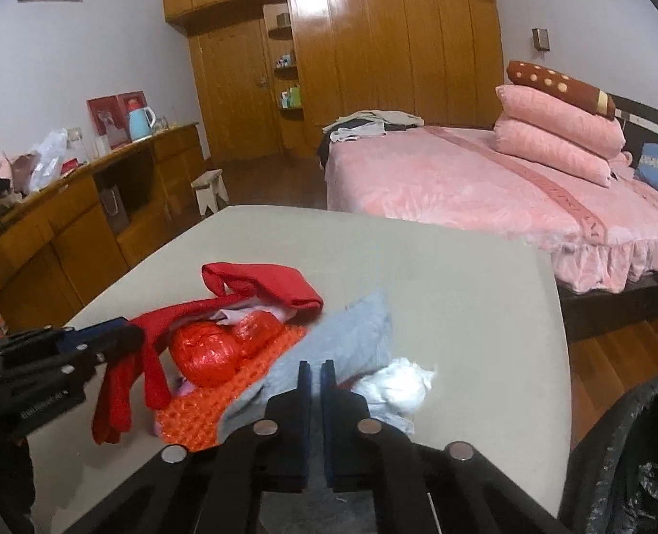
what is distance of point (542, 388) to the camera
Give it in millimetres.
183 mm

Where in the image can you see a crumpled red plastic ball?
(206, 358)

How far from the camera would you say point (323, 187) is (millimetres)?
2288 mm

